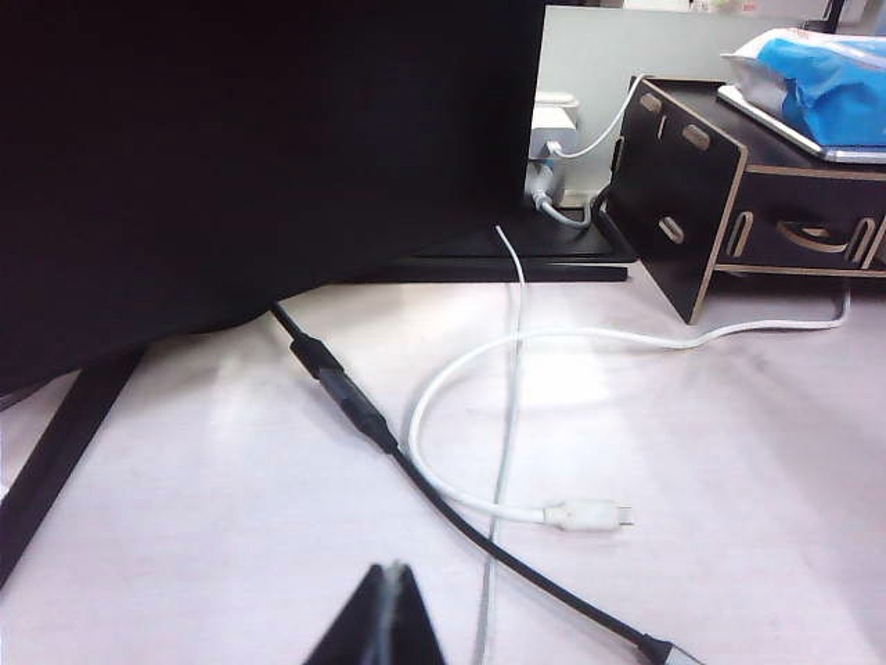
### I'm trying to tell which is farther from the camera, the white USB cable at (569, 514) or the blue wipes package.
The blue wipes package.

